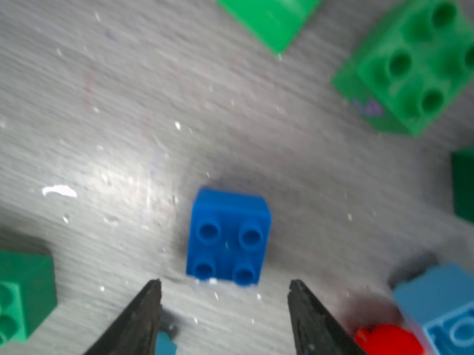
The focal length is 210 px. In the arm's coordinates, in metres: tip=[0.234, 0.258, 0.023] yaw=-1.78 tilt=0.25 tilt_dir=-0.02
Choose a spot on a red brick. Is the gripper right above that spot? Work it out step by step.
Red brick: at (389, 338)
Going straight down, the gripper lands at: (231, 267)
Error right in the image ≈ 0.081 m
Error up in the image ≈ -0.030 m
Image right, in the arm's axes = (cos(yaw), sin(yaw)) = (cos(-1.78), sin(-1.78)) = (-0.208, -0.978)
Image up, in the arm's axes = (-sin(yaw), cos(yaw)) = (0.978, -0.208)
Move = error right × image right + error up × image up = 0.081 × (-0.208, -0.978) + (-0.030) × (0.978, -0.208) = (-0.046, -0.073) m
New position = tip + move = (0.234, 0.258) + (-0.046, -0.073) = (0.188, 0.185) m
Length of the move = √((-0.046)² + (-0.073)²) = 0.086 m
Lined up (within 0.02 m)? 0.086 ≥ 0.02, so no
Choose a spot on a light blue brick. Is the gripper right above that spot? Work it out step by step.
Light blue brick: at (460, 312)
Going straight down, the gripper lands at: (231, 267)
Error right in the image ≈ 0.096 m
Error up in the image ≈ -0.001 m
Image right, in the arm's axes = (cos(yaw), sin(yaw)) = (cos(-1.78), sin(-1.78)) = (-0.208, -0.978)
Image up, in the arm's axes = (-sin(yaw), cos(yaw)) = (0.978, -0.208)
Move = error right × image right + error up × image up = 0.096 × (-0.208, -0.978) + (-0.001) × (0.978, -0.208) = (-0.021, -0.094) m
New position = tip + move = (0.234, 0.258) + (-0.021, -0.094) = (0.213, 0.164) m
Length of the move = √((-0.021)² + (-0.094)²) = 0.096 m
Lined up (within 0.02 m)? 0.096 ≥ 0.02, so no
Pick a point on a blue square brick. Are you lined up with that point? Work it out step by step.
Blue square brick: at (229, 238)
Going straight down, the gripper lands at: (231, 267)
Error right in the image ≈ 0.000 m
Error up in the image ≈ 0.028 m
Image right, in the arm's axes = (cos(yaw), sin(yaw)) = (cos(-1.78), sin(-1.78)) = (-0.208, -0.978)
Image up, in the arm's axes = (-sin(yaw), cos(yaw)) = (0.978, -0.208)
Move = error right × image right + error up × image up = 0.000 × (-0.208, -0.978) + 0.028 × (0.978, -0.208) = (0.027, -0.006) m
New position = tip + move = (0.234, 0.258) + (0.027, -0.006) = (0.261, 0.252) m
Length of the move = √(0.027² + (-0.006)²) = 0.028 m
Lined up (within 0.02 m)? 0.028 ≥ 0.02, so no
